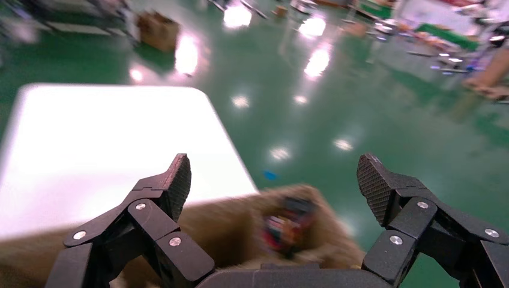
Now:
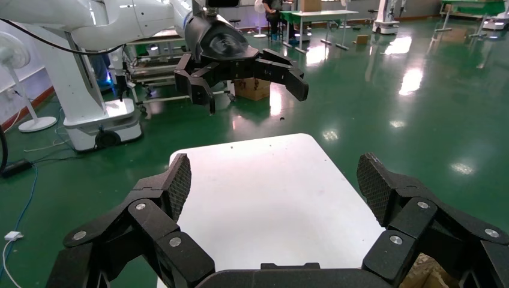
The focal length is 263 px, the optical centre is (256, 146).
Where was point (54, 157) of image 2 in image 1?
out of view
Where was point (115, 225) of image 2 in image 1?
on the gripper
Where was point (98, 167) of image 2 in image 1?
out of view
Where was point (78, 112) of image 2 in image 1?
out of view
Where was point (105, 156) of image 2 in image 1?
out of view
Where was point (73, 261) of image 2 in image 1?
on the gripper
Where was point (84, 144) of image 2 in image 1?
out of view
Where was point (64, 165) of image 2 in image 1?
out of view
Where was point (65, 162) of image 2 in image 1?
out of view
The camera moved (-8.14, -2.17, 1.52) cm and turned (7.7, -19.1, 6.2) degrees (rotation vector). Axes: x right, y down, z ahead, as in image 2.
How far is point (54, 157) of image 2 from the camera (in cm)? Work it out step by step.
In image 1: out of view, so can't triangulate
Depth: about 197.7 cm
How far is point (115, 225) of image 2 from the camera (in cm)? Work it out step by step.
In image 1: it moves with the camera, so can't triangulate
Depth: about 9.3 cm
